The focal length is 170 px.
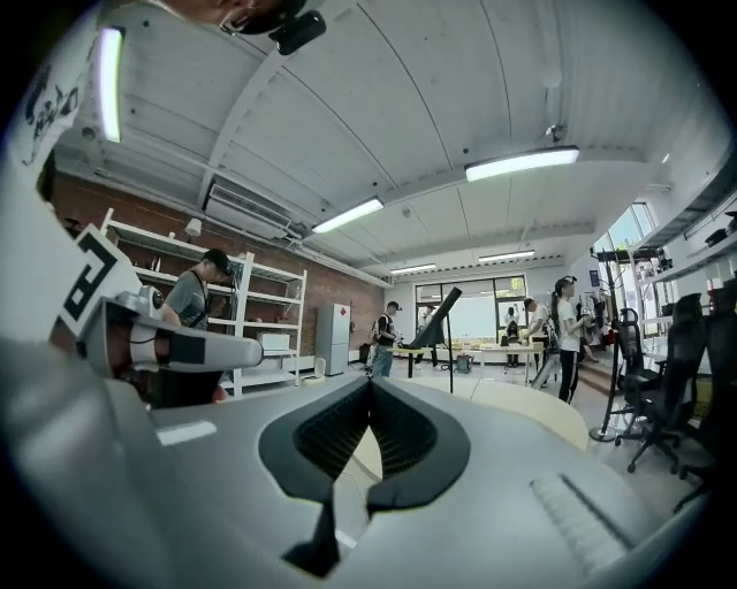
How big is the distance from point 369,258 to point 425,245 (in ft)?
4.66

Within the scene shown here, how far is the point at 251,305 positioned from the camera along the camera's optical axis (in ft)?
7.92

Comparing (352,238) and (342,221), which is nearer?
(342,221)

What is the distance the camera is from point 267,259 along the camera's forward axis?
2725 mm

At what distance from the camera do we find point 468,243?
9.642 feet

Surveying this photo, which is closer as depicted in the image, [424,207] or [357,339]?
[424,207]

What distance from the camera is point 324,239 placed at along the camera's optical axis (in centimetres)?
326.0

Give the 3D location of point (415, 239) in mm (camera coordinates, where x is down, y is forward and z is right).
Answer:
(-1012, 3185, 828)

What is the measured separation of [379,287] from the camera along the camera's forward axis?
550.3 cm

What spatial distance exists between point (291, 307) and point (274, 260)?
35.59 inches

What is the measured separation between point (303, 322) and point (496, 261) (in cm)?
473.2

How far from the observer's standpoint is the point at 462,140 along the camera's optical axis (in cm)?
117.5

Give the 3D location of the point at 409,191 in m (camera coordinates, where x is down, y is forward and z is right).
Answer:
(-1.143, 1.777, 0.425)

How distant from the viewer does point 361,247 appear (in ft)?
11.84

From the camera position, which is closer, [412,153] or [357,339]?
[412,153]

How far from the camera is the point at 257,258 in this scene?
257.2 cm

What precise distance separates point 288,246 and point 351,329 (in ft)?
7.28
